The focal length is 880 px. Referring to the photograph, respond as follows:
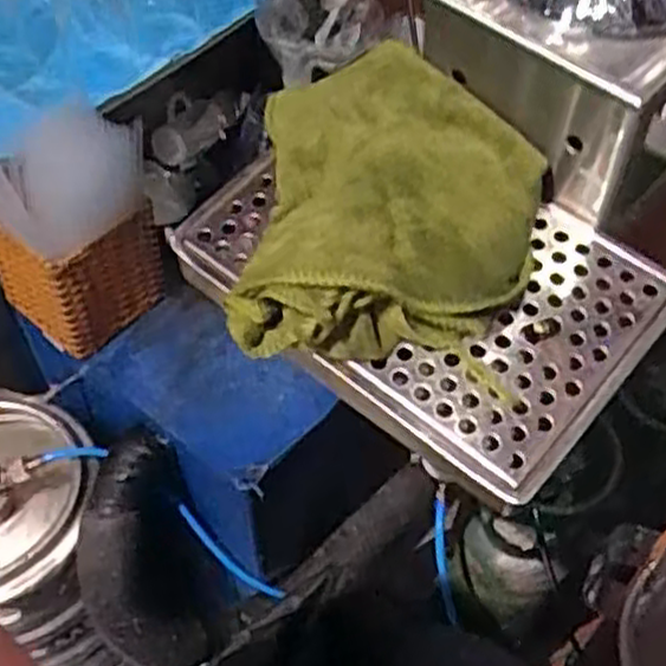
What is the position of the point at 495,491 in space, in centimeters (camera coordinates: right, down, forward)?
(7.5, 7.3, 40.2)

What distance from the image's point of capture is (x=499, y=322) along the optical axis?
44.0 cm

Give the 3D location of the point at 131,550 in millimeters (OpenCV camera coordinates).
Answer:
(-195, 211, 855)

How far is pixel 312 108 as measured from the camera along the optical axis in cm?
50.2

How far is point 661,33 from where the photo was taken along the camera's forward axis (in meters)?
0.42

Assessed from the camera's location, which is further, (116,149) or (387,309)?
(116,149)

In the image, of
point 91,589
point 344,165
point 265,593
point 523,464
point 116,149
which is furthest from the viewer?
point 265,593

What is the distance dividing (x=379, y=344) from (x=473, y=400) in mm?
54

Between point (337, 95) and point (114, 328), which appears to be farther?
point (114, 328)

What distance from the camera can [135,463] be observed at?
0.88 meters

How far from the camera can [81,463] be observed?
35.09 inches

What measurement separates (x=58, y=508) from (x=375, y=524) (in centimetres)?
36.8

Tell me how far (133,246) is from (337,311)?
1.505 ft

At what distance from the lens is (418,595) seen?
1017 millimetres

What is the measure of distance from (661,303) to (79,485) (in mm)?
645

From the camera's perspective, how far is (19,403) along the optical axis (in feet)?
3.13

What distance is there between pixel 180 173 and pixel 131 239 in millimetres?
166

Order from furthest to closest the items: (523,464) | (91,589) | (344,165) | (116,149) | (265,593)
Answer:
1. (265,593)
2. (91,589)
3. (116,149)
4. (344,165)
5. (523,464)

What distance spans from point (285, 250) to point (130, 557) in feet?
1.78

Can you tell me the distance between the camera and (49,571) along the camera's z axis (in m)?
0.84

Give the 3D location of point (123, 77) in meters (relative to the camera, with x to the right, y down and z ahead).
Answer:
(-0.200, -0.244, 0.846)

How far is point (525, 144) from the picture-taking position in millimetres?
448

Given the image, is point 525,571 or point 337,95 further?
point 525,571
